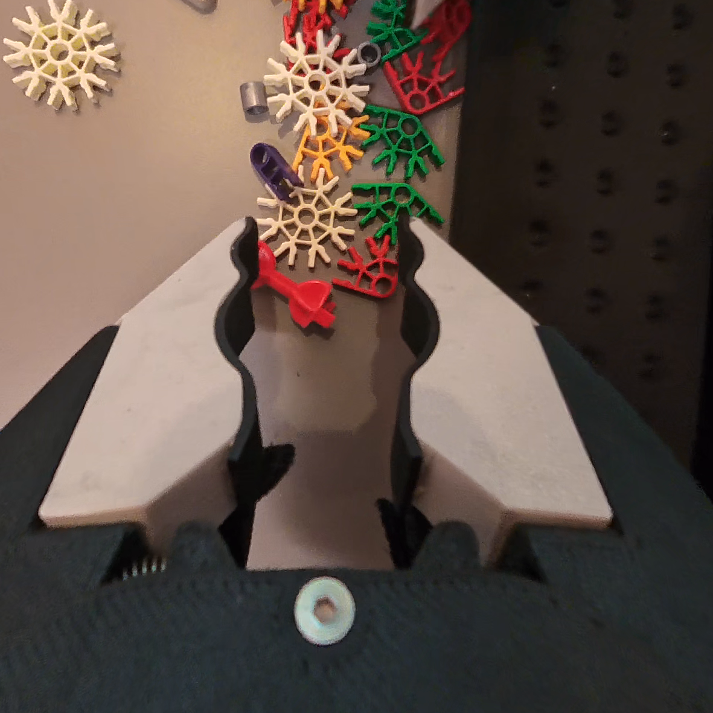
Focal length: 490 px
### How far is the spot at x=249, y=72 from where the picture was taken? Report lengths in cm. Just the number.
16.6

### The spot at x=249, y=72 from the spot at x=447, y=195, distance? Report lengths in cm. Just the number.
9.0

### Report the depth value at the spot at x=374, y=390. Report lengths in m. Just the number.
0.195

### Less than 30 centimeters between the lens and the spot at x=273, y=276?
Yep

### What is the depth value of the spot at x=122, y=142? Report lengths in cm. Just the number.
16.3

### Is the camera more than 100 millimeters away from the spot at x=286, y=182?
Yep

